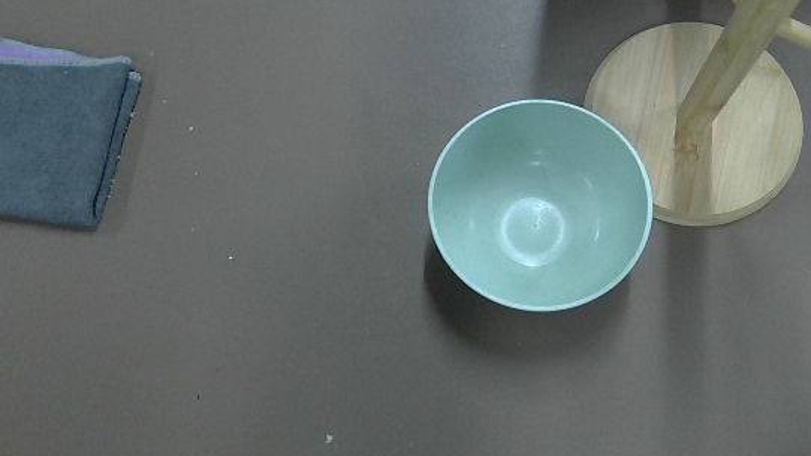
Moving the green bowl at (540, 190) over to the wooden stand at (704, 100) requires a horizontal shift in the frame to the right.
The wooden stand at (704, 100) is the target; the vertical direction the green bowl at (540, 190) needs to travel in the image is up.
